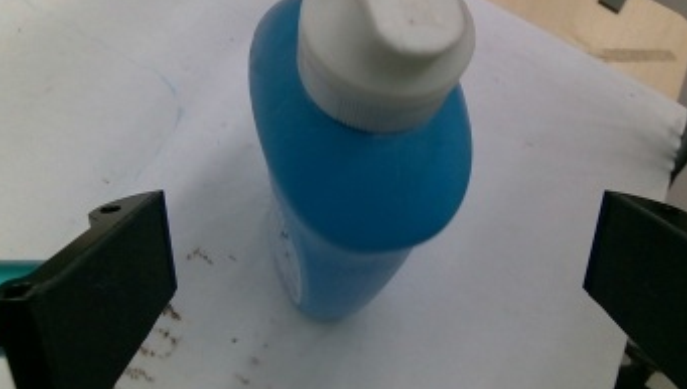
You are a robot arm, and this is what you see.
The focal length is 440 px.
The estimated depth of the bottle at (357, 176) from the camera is 12cm.
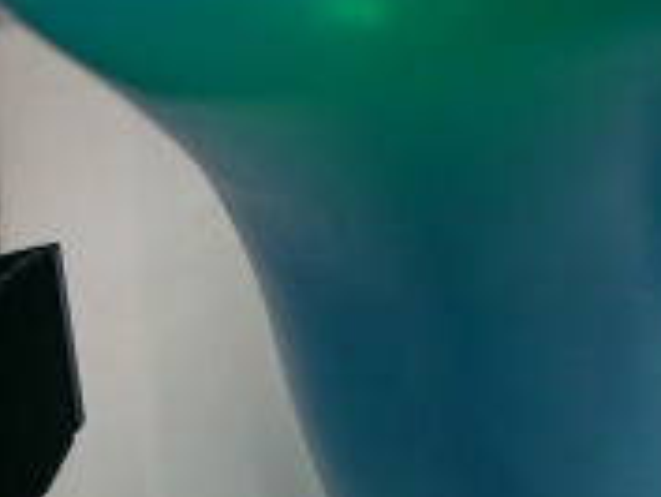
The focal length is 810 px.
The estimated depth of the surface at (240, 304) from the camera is 20cm.
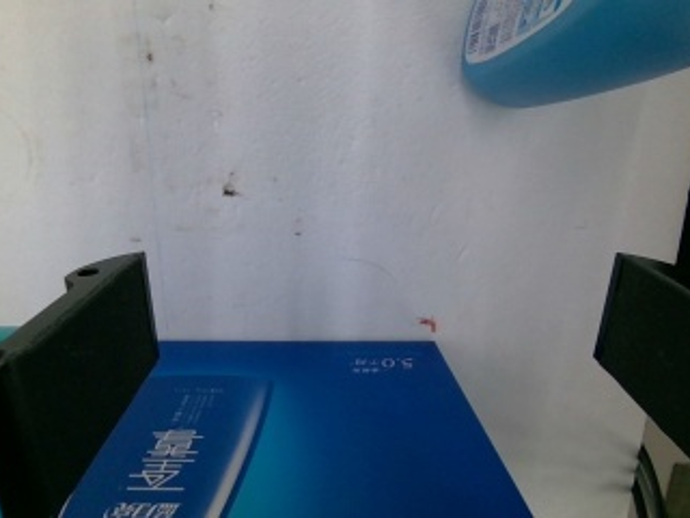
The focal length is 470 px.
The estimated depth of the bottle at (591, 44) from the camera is 14cm.
